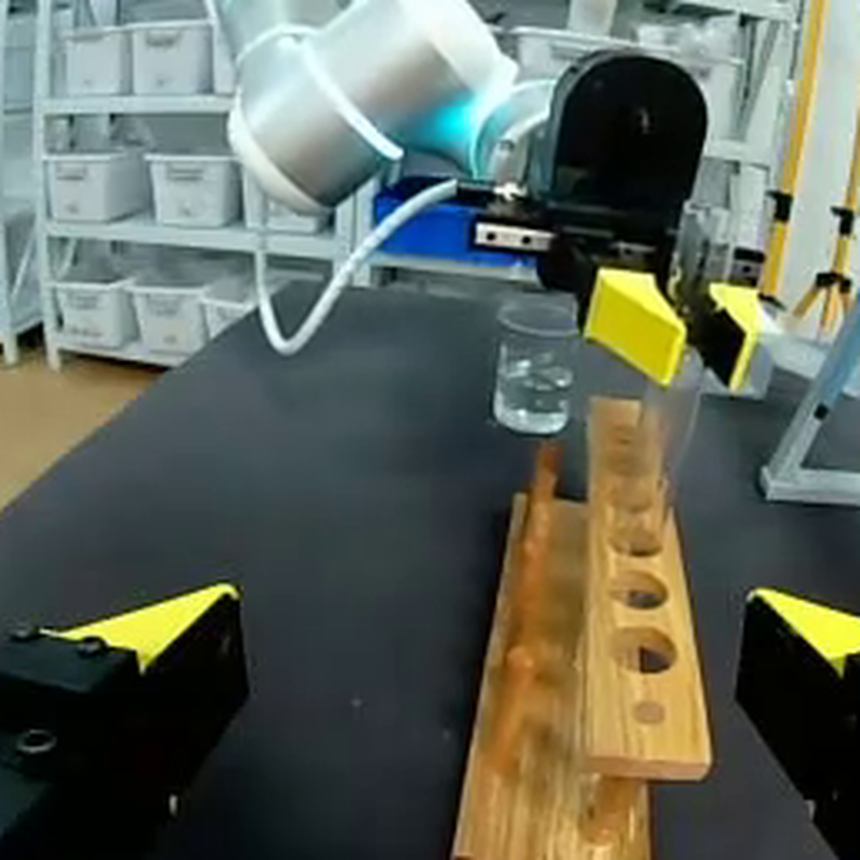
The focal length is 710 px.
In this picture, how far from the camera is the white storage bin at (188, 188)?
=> approx. 79 in
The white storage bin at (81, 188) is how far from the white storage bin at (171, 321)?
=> approx. 22 in
